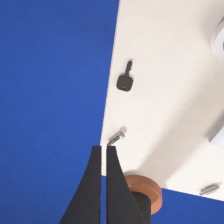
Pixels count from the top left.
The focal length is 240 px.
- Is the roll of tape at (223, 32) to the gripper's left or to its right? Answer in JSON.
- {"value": "right"}
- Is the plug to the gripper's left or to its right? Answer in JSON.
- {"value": "right"}
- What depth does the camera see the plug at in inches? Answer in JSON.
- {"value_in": 15.3}
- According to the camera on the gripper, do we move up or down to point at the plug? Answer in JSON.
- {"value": "down"}
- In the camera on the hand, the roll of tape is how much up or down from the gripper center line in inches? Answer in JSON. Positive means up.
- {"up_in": 2.5}
